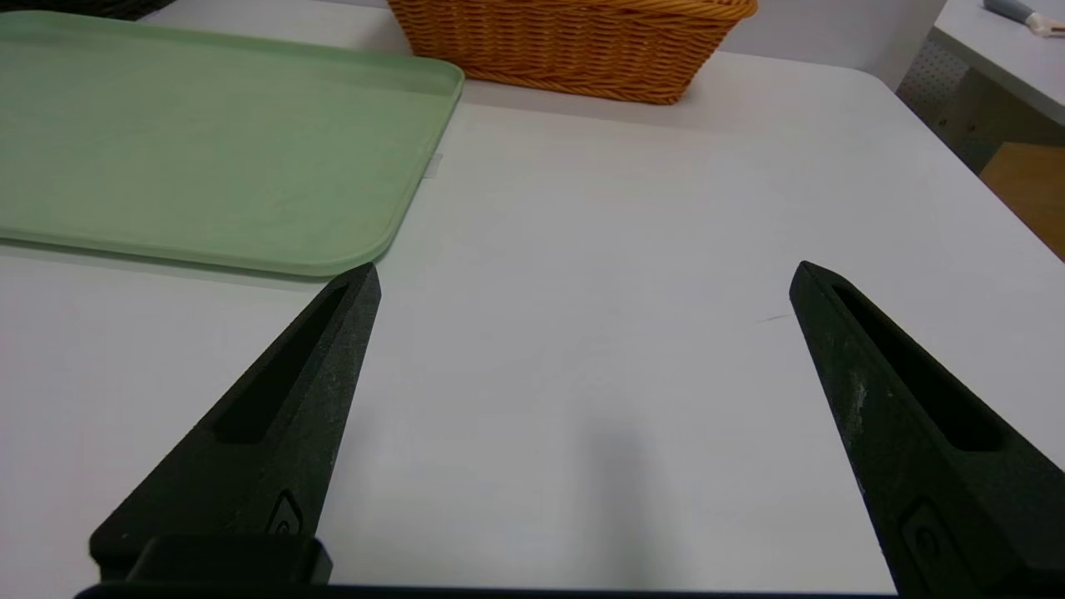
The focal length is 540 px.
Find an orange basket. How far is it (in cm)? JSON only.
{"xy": [573, 45], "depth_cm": 41.0}
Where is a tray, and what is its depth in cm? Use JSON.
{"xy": [207, 141], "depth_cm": 33.7}
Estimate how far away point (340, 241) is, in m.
0.278
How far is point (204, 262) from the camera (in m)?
0.256
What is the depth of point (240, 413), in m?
0.078
